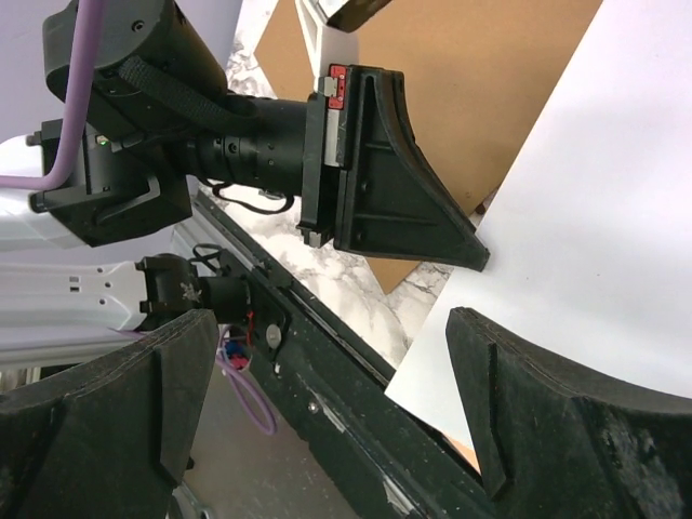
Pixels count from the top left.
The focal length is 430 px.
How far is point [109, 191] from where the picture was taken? 25.2 centimeters
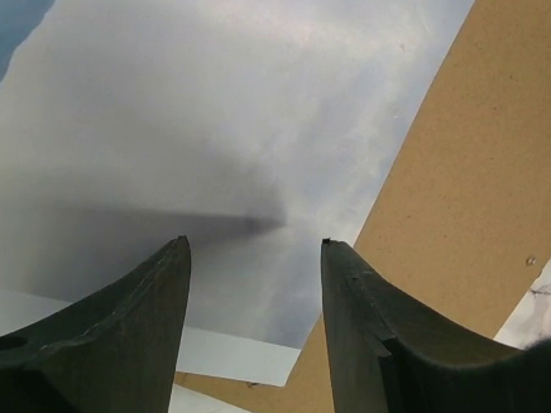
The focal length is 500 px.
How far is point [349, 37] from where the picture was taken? 15.6 centimeters
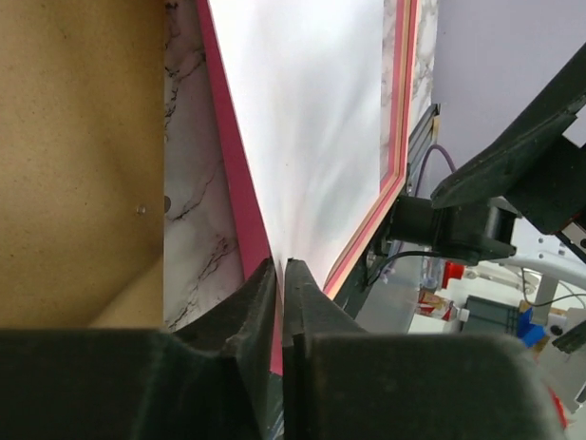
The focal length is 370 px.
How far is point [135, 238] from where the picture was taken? 14.7 centimeters
